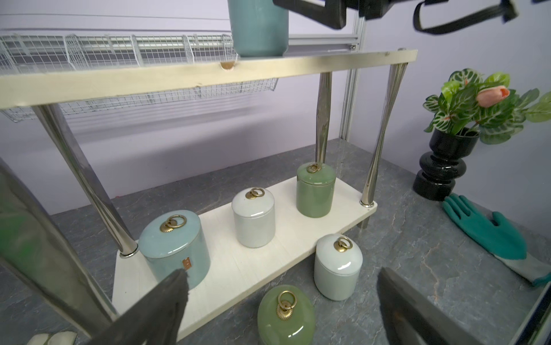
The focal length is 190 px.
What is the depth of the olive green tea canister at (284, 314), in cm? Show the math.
True size ≈ 7.3 cm
Edges: (257, 314), (314, 314)
Size in the image = 314 - 257 = 57 px
Depth = focal length × true size / size in the image = 190 × 7.3 / 57 = 24.3 cm
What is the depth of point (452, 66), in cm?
55.3
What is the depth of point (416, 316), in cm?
6.8
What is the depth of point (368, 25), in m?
0.758
